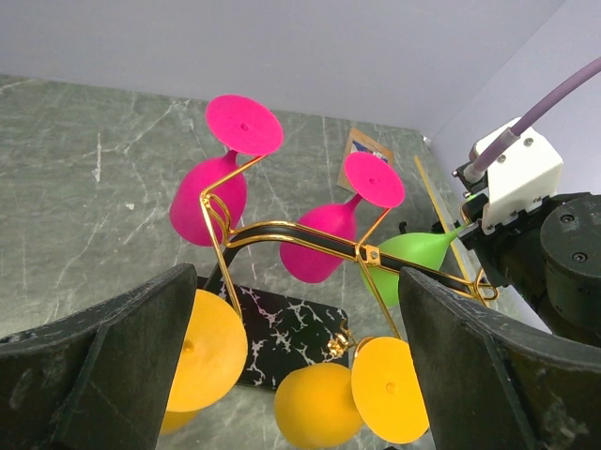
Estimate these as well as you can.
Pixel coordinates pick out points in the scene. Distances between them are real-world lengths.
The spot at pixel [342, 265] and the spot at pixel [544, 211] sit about 0.428 m from each other.
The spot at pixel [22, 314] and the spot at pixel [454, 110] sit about 1.040 m from each other.
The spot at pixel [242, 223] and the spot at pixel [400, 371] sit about 0.415 m from each other.
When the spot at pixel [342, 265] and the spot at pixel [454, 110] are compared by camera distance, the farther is the spot at pixel [454, 110].
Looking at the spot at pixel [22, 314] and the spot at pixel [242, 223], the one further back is the spot at pixel [242, 223].
